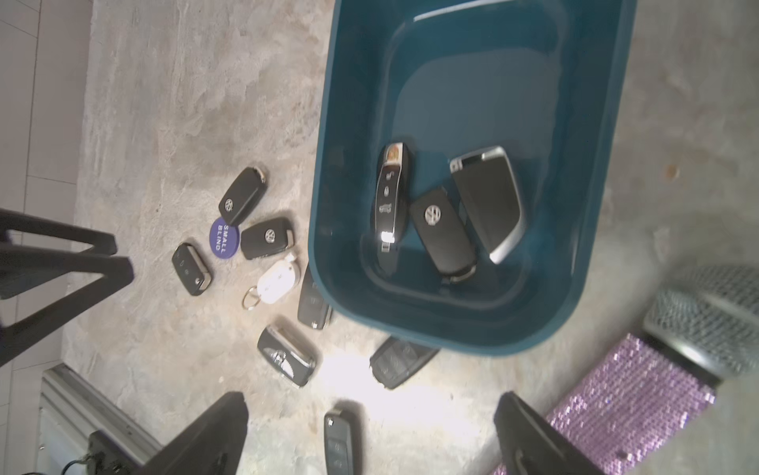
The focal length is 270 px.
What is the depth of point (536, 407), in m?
0.197
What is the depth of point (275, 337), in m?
0.278
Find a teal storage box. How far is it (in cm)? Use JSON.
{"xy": [472, 82], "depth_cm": 21.4}
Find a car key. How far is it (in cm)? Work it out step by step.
Location: (441, 230)
Endpoints: (423, 194), (465, 277)
Size in the image = sqrt((465 - 423)**2 + (277 - 194)**2) = 93 px
Actual size ~ 7.0 cm
Distance from the camera = focal length * actual size / size in the image = 270 * 7.0 / 93 = 20.3 cm
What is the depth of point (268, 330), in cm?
28.2
